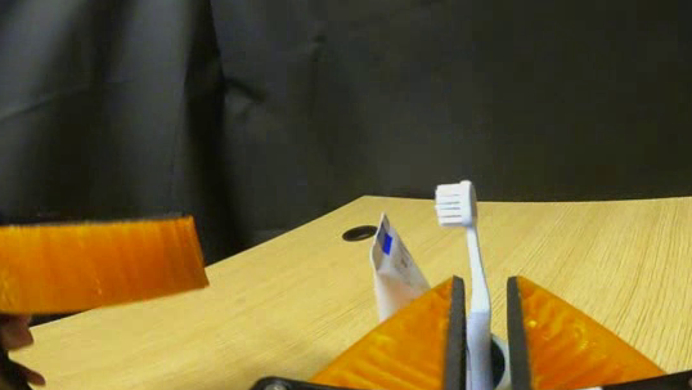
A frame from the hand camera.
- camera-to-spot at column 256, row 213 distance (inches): 32
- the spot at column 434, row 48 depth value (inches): 19
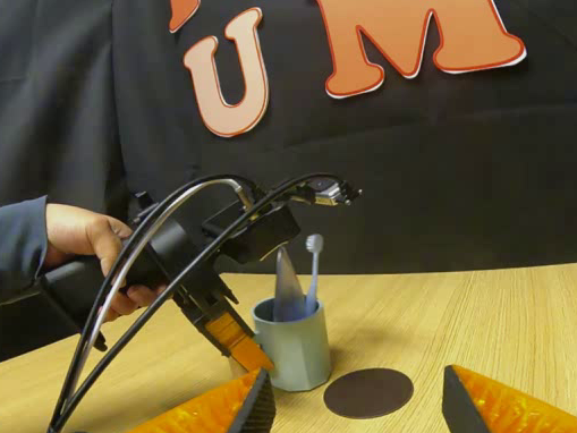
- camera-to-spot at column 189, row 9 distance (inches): 30
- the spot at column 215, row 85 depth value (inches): 31
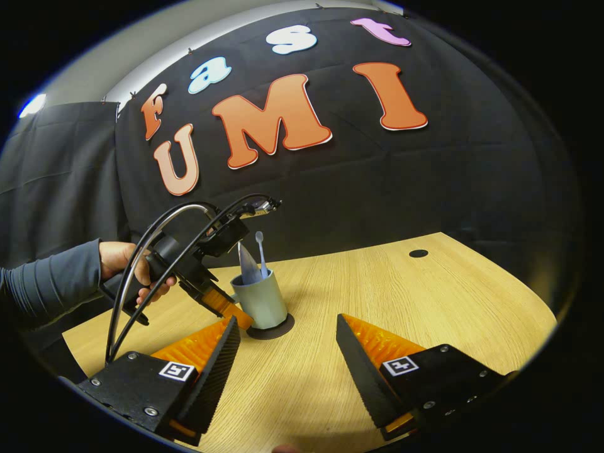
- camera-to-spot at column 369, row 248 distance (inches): 23
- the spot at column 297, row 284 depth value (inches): 17
